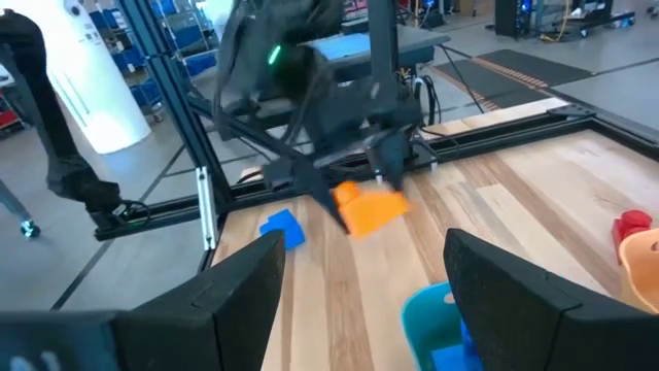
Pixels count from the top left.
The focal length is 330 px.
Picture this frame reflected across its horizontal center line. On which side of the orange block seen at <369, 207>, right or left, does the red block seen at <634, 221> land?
right
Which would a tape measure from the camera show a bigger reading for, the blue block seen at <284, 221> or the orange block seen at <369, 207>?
the blue block
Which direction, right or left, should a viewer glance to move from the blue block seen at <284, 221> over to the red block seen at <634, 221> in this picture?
right
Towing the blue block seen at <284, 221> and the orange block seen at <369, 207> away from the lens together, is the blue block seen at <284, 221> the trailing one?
no
